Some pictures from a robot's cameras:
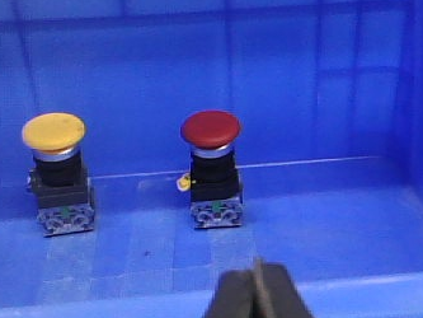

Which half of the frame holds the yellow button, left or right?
Left
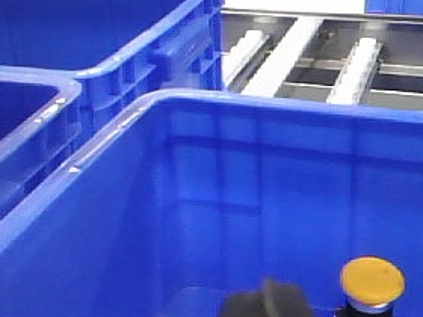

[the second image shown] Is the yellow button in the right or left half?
Right
